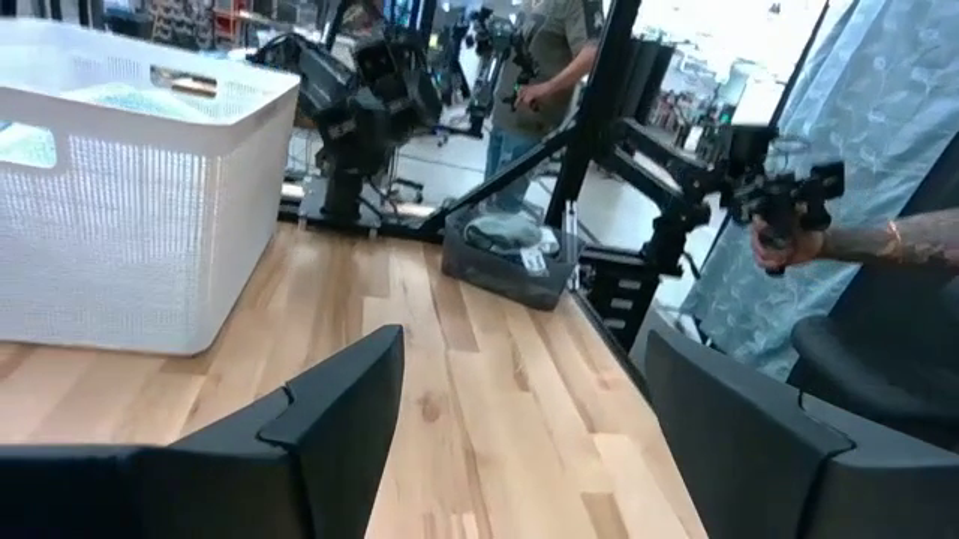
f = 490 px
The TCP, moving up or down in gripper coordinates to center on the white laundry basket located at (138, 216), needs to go 2.8 centimetres down.
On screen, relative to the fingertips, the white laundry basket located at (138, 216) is higher.
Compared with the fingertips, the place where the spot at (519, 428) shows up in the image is lower.
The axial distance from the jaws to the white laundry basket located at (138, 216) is 26.0 centimetres.
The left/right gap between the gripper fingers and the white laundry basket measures 27.2 centimetres left.
